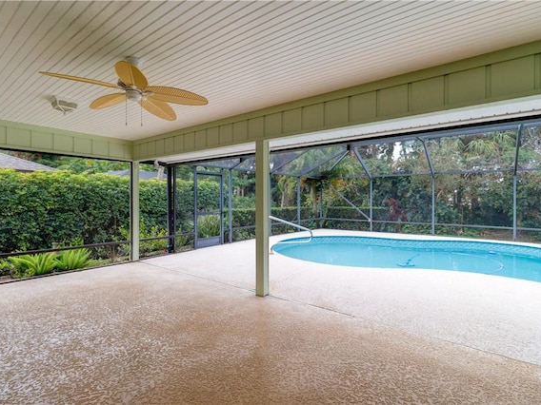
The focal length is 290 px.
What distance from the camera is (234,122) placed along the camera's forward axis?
15.7 ft

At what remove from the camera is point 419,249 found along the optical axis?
9.57 meters

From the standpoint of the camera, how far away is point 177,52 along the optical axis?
2.69 metres

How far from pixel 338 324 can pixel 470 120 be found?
3095 millimetres

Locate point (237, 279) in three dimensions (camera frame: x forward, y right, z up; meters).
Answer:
(5.51, -0.62, -1.45)

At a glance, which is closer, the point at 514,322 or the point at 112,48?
the point at 112,48

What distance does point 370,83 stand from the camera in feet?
11.1

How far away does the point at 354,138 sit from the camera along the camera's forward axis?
191 inches

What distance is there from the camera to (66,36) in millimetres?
2396

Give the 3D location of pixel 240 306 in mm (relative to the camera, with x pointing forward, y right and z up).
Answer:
(4055, -419, -1455)

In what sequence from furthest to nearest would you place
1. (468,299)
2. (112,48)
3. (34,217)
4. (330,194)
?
(330,194), (34,217), (468,299), (112,48)

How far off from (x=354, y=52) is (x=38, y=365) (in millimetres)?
4058

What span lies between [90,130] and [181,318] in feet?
14.3

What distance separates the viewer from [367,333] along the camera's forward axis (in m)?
3.25

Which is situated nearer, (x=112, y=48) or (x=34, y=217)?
(x=112, y=48)

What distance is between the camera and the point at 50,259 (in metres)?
5.93

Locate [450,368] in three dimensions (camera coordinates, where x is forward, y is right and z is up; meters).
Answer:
(2.58, 1.60, -1.47)

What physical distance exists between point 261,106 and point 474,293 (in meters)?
4.36

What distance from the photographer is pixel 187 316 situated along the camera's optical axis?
12.2 ft

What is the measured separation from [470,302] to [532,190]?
8.23 meters

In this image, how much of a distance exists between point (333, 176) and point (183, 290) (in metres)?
8.76

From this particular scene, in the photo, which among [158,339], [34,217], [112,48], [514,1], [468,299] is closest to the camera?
[514,1]

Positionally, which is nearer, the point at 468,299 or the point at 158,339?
the point at 158,339
